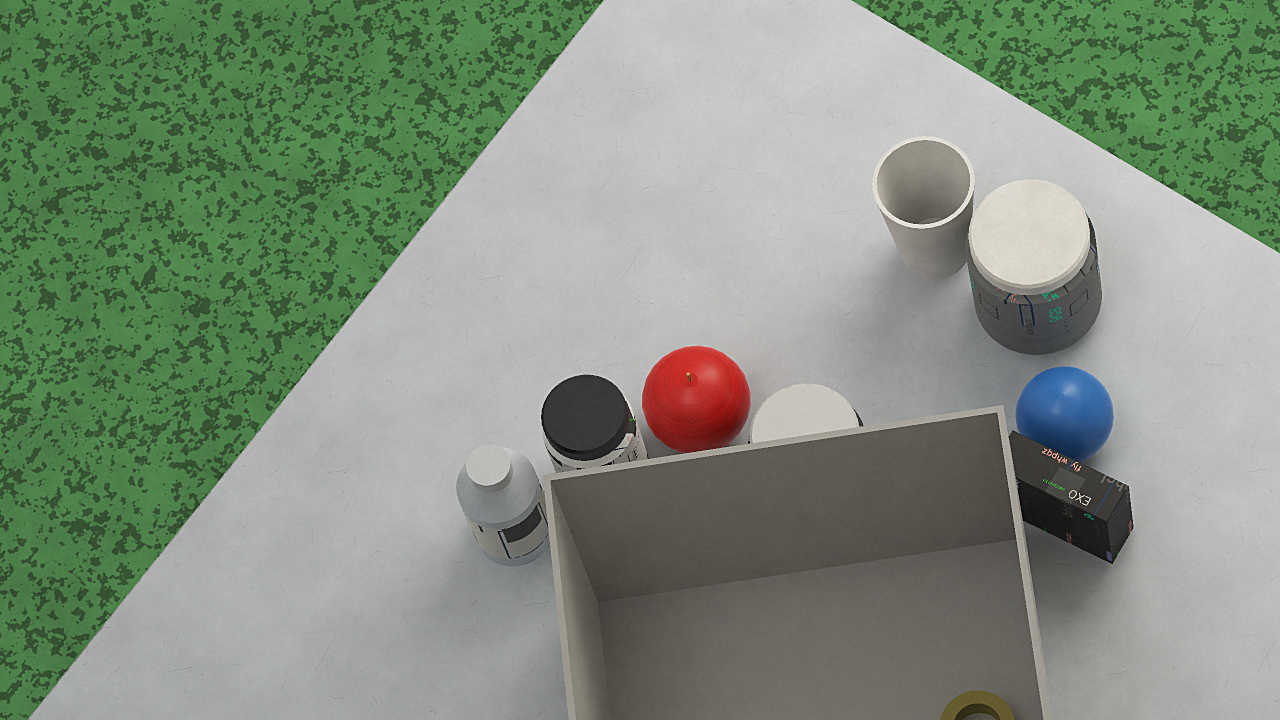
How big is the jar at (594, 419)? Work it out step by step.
True size ~ 6.3 cm
Endpoints: (541, 428), (633, 414)
Apparent size = sqrt((633 - 541)**2 + (428 - 414)**2) = 93 px
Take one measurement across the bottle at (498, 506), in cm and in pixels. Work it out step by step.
True size ~ 5.5 cm
Endpoints: (467, 520), (541, 488)
Apparent size = sqrt((541 - 467)**2 + (520 - 488)**2) = 81 px
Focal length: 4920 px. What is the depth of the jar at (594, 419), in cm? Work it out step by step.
Distance = focal length * true size / apparent size = 4920 * 6.3 / 93 = 333.3 cm
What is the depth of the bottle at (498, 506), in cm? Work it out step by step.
Distance = focal length * true size / apparent size = 4920 * 5.5 / 81 = 334.1 cm
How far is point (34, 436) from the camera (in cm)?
415.9
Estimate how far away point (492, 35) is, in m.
4.258
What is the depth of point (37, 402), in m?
4.172
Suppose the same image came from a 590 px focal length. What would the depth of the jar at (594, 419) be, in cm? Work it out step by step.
Distance = focal length * true size / apparent size = 590 * 6.3 / 93 = 40.0 cm
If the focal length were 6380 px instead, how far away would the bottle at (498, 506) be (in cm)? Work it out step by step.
Distance = focal length * true size / apparent size = 6380 * 5.5 / 81 = 433.2 cm
